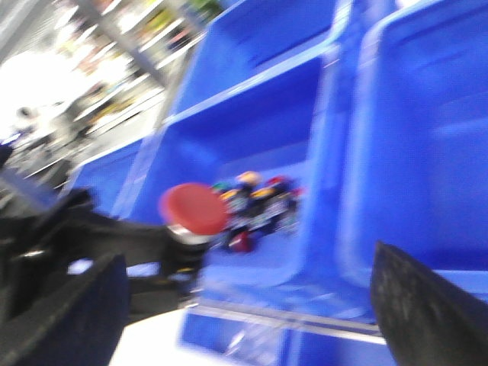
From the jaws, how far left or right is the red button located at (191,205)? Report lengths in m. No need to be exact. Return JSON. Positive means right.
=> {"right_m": -0.03}
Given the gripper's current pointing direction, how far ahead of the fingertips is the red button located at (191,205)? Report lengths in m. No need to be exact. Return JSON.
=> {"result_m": 0.08}
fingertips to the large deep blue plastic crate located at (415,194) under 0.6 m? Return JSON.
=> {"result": true}
